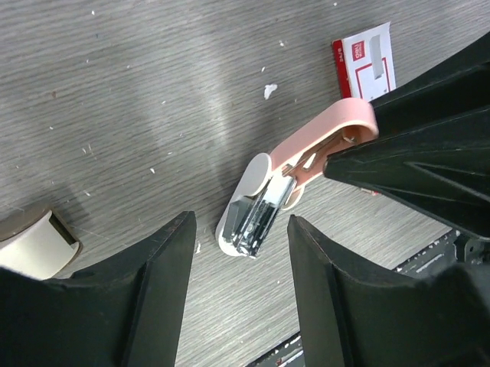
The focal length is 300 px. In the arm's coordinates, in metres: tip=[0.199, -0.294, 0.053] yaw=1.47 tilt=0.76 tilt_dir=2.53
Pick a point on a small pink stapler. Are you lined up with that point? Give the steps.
Small pink stapler: pixel (272, 183)
Going straight down, the gripper lands at: (214, 198)
Error right in the image ≈ 0.022 m
Error up in the image ≈ 0.014 m
Image right, in the arm's axes = (cos(yaw), sin(yaw)) = (cos(1.47), sin(1.47)) = (0.101, 0.995)
Image up, in the arm's axes = (-sin(yaw), cos(yaw)) = (-0.995, 0.101)
Move = error right × image right + error up × image up = 0.022 × (0.101, 0.995) + 0.014 × (-0.995, 0.101) = (-0.012, 0.023) m
New position = tip + move = (0.199, -0.294) + (-0.012, 0.023) = (0.187, -0.271) m
Length of the move = √((-0.012)² + 0.023²) = 0.026 m
Lined up (within 0.02 m)? 0.026 ≥ 0.02, so no
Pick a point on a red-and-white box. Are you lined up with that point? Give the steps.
Red-and-white box: pixel (363, 53)
Going straight down, the gripper lands at: (214, 198)
Error right in the image ≈ 0.093 m
Error up in the image ≈ 0.089 m
Image right, in the arm's axes = (cos(yaw), sin(yaw)) = (cos(1.47), sin(1.47)) = (0.101, 0.995)
Image up, in the arm's axes = (-sin(yaw), cos(yaw)) = (-0.995, 0.101)
Move = error right × image right + error up × image up = 0.093 × (0.101, 0.995) + 0.089 × (-0.995, 0.101) = (-0.079, 0.102) m
New position = tip + move = (0.199, -0.294) + (-0.079, 0.102) = (0.120, -0.192) m
Length of the move = √((-0.079)² + 0.102²) = 0.129 m
Lined up (within 0.02 m)? 0.129 ≥ 0.02, so no
